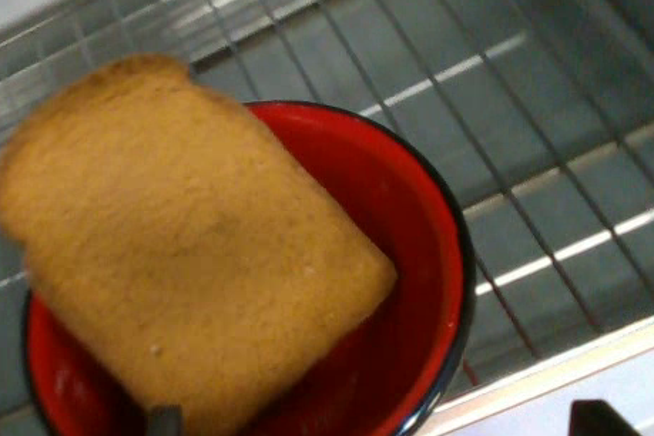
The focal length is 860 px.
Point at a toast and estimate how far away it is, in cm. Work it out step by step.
Location: (185, 242)
Edge pixels: (53, 97), (301, 378)
Size in pixels = sqrt((301 - 53)**2 + (378 - 97)**2) = 375 px
Real size ~ 13.4 cm
Depth = focal length * real size / size in pixels = 860 * 13.4 / 375 = 30.7 cm
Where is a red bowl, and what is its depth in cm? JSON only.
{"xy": [405, 281], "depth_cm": 30.8}
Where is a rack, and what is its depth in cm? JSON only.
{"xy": [554, 151], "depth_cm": 36.5}
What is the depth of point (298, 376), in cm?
30.7
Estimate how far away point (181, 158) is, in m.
0.309
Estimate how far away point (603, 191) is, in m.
0.350
